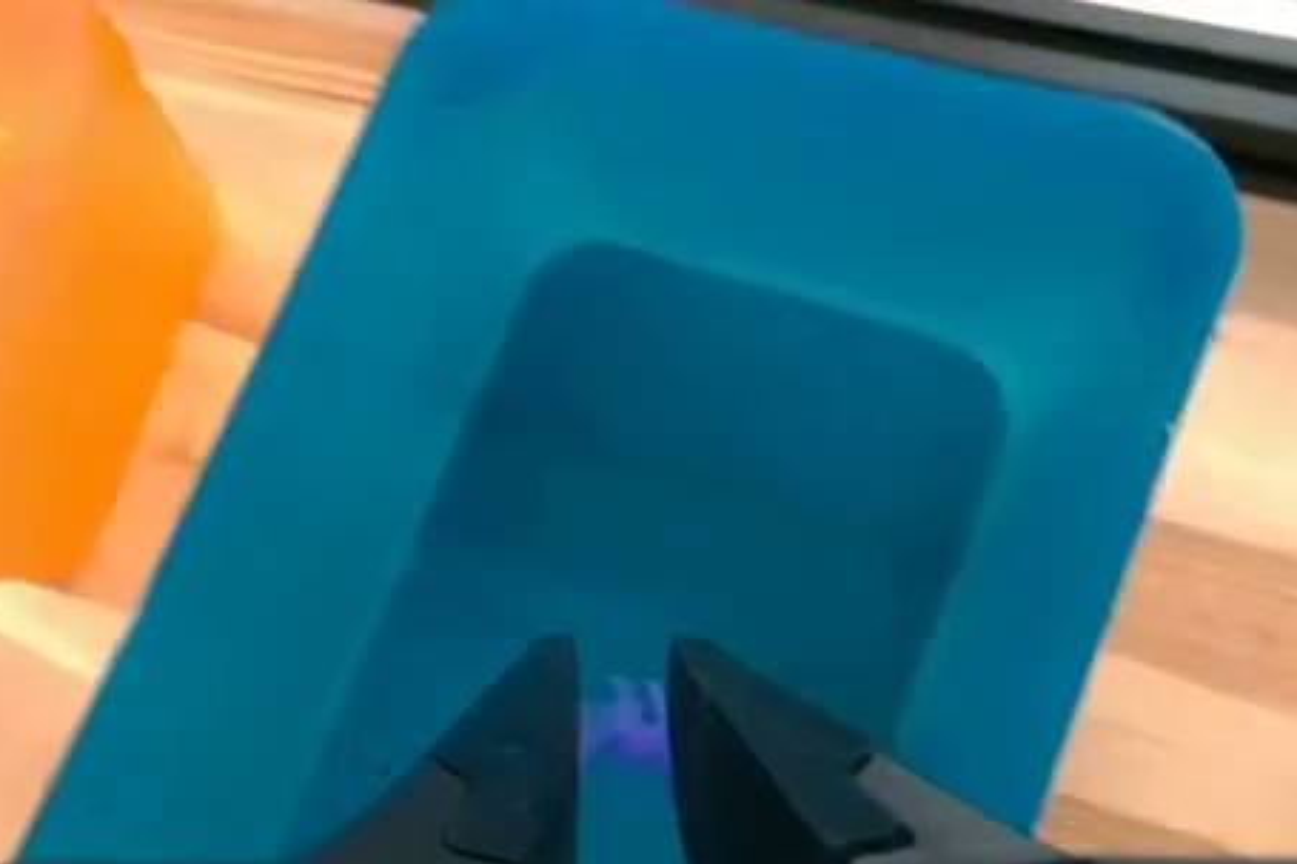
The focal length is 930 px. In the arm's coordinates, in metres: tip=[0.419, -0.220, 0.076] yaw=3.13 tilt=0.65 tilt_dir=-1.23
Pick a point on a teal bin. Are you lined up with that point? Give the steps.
Teal bin: pixel (759, 429)
Going straight down, the gripper lands at: (703, 699)
Offset right in the picture ≈ 0.013 m
Offset up in the picture ≈ 0.055 m
Picture right, in the arm's axes = (cos(yaw), sin(yaw)) = (cos(3.13), sin(3.13)) = (-1.000, 0.012)
Picture up, in the arm's axes = (-sin(yaw), cos(yaw)) = (-0.012, -1.000)
Move = offset right · picture right + offset up · picture up = 0.013 · (-1.000, 0.012) + 0.055 · (-0.012, -1.000) = (-0.014, -0.055) m
Goal = tip + move = (0.419, -0.220) + (-0.014, -0.055) = (0.405, -0.275) m
Distance to move = √((-0.014)² + (-0.055)²) = 0.057 m
Lined up (within 0.02 m)? 0.057 ≥ 0.02, so no
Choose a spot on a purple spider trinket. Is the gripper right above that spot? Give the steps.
Purple spider trinket: pixel (617, 722)
Going straight down, the gripper lands at: (703, 699)
Offset right in the picture ≈ -0.018 m
Offset up in the picture ≈ -0.005 m
Picture right, in the arm's axes = (cos(yaw), sin(yaw)) = (cos(3.13), sin(3.13)) = (-1.000, 0.012)
Picture up, in the arm's axes = (-sin(yaw), cos(yaw)) = (-0.012, -1.000)
Move = offset right · picture right + offset up · picture up = -0.018 · (-1.000, 0.012) + (-0.005) · (-0.012, -1.000) = (0.018, 0.005) m
Goal = tip + move = (0.419, -0.220) + (0.018, 0.005) = (0.437, -0.215) m
Distance to move = √(0.018² + 0.005²) = 0.019 m
Lined up (within 0.02 m)? 0.019 < 0.02, so yes
